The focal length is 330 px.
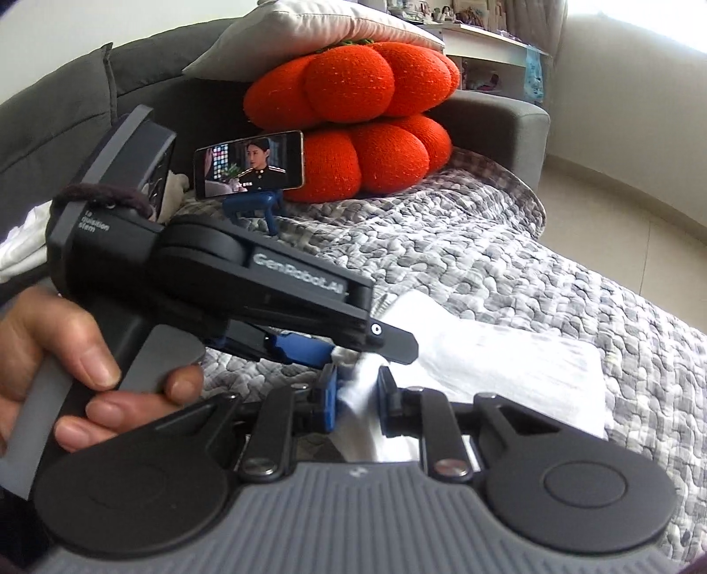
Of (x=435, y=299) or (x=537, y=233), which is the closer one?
(x=435, y=299)

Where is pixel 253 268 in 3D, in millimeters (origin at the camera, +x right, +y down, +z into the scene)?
(-35, -9, 111)

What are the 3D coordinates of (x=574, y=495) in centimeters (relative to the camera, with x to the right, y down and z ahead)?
(3.9, 3.6, 4.0)

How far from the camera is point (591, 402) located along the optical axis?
0.537ft

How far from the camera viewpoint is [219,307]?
4.90 inches

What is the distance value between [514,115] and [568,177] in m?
1.553

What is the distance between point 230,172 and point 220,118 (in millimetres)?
316

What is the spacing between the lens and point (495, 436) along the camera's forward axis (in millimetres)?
67

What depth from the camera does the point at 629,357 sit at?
0.672 feet

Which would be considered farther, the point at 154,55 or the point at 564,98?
the point at 564,98

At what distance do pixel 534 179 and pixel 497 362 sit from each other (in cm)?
56.4

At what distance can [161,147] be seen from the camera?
11.7 cm

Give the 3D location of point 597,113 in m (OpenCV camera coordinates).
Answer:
(1.360, -1.008, 1.251)

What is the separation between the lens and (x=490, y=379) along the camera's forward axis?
190 millimetres

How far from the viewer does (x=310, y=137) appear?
1.470 feet

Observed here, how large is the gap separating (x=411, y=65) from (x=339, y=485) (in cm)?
48.0

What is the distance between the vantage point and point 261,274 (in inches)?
4.31

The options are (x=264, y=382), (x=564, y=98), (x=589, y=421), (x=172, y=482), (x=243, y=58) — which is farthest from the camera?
(x=564, y=98)

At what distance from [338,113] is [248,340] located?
358 mm

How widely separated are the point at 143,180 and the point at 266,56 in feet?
1.461

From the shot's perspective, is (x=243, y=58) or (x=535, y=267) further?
(x=243, y=58)

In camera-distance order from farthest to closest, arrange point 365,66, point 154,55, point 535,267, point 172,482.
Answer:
point 154,55
point 365,66
point 535,267
point 172,482

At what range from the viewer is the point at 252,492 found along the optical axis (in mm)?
49
